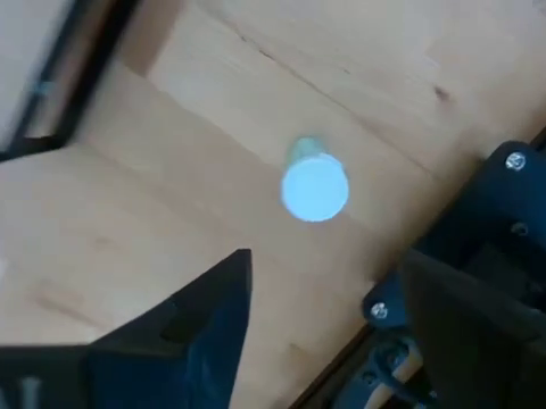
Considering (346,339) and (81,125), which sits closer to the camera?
(81,125)

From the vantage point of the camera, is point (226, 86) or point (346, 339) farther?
point (346, 339)

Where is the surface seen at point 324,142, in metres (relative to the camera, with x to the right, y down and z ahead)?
(0.028, -0.034, 0.199)

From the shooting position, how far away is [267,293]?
0.233 metres

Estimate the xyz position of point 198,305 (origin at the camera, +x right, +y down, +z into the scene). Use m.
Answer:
(-0.014, 0.019, 0.071)

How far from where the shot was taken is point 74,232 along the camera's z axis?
22.6 centimetres

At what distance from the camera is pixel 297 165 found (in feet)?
0.470

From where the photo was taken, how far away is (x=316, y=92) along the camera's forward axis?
191 mm

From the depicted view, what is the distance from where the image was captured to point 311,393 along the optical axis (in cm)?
25.5

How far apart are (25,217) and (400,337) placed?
230 mm

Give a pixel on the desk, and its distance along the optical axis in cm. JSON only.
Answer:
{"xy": [102, 250], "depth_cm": 22.9}

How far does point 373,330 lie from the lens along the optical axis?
0.229m

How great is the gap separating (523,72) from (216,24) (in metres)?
0.158

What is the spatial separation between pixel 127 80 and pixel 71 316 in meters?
0.157

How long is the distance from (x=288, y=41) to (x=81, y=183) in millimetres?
139

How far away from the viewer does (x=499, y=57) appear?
179 millimetres

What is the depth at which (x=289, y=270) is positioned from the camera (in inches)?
8.91

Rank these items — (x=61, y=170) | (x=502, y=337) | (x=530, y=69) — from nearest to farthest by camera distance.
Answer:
(x=502, y=337)
(x=530, y=69)
(x=61, y=170)
